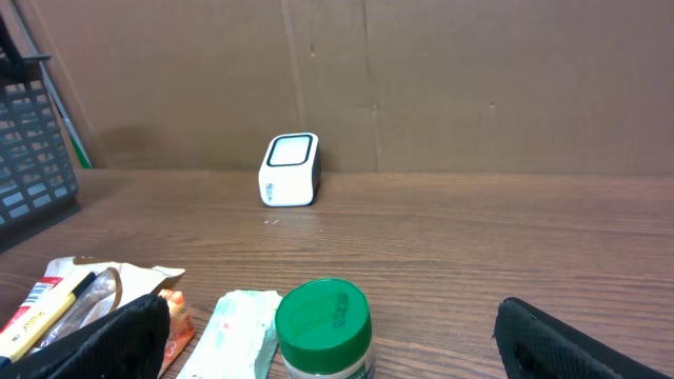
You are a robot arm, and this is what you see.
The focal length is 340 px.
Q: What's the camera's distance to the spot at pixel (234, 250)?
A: Along the camera's viewing axis, the spot at pixel (234, 250) is 0.470 meters out.
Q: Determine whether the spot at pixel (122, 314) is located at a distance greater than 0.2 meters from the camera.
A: no
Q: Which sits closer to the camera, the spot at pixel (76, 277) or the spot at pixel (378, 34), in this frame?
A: When the spot at pixel (76, 277) and the spot at pixel (378, 34) are compared by distance to the camera, the closer is the spot at pixel (76, 277).
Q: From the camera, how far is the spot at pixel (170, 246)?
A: The distance between the lens and the spot at pixel (170, 246) is 0.497 meters.
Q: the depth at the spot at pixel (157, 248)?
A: The spot at pixel (157, 248) lies at roughly 0.496 meters from the camera.
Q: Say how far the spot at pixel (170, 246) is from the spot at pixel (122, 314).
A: The spot at pixel (170, 246) and the spot at pixel (122, 314) sit about 0.465 meters from each other.
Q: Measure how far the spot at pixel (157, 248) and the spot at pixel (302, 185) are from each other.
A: The distance separating the spot at pixel (157, 248) and the spot at pixel (302, 185) is roughly 0.233 meters.
